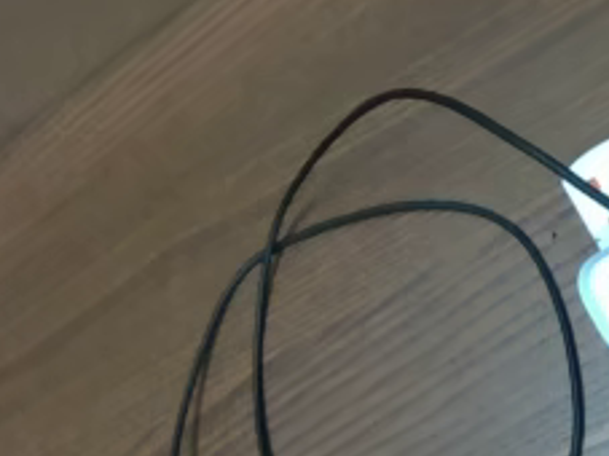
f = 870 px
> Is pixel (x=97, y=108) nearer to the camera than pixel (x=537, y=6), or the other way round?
Between pixel (x=537, y=6) and pixel (x=97, y=108), the one closer to the camera is pixel (x=537, y=6).
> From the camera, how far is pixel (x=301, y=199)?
From the lens, pixel (x=301, y=199) is about 20.8 in away.
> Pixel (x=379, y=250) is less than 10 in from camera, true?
no
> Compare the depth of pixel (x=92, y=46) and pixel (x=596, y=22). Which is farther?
Of pixel (x=92, y=46) and pixel (x=596, y=22), the one sitting further away is pixel (x=92, y=46).
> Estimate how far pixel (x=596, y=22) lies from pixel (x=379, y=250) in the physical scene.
As the crow flies, pixel (x=379, y=250) to pixel (x=596, y=22) is 6.7 in.
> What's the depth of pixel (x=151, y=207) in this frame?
The depth of pixel (x=151, y=207) is 23.1 in.
